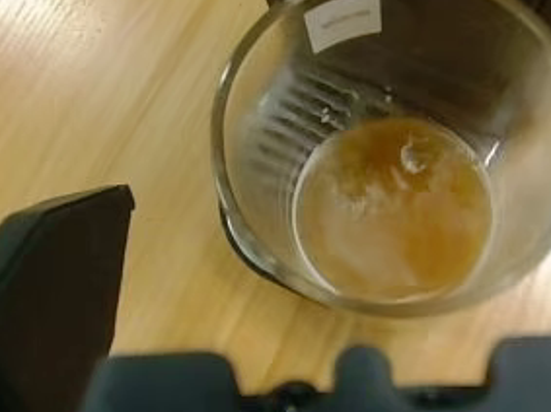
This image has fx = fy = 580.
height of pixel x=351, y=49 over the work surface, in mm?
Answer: 86
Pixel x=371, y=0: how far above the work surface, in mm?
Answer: 100
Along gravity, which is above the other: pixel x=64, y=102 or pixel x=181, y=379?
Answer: pixel x=181, y=379
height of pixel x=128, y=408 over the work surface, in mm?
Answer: 154
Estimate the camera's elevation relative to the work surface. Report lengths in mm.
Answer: 209
